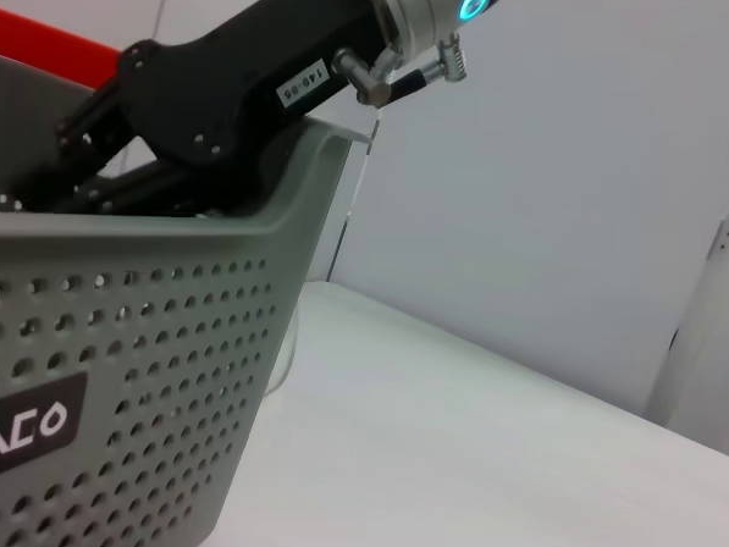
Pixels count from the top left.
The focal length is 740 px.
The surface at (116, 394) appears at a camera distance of twenty-one centimetres.
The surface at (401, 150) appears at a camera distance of eighty-eight centimetres.
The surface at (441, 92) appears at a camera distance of eighty-six centimetres.
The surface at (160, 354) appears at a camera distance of twenty-two centimetres.
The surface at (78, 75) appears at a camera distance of thirty-eight centimetres.
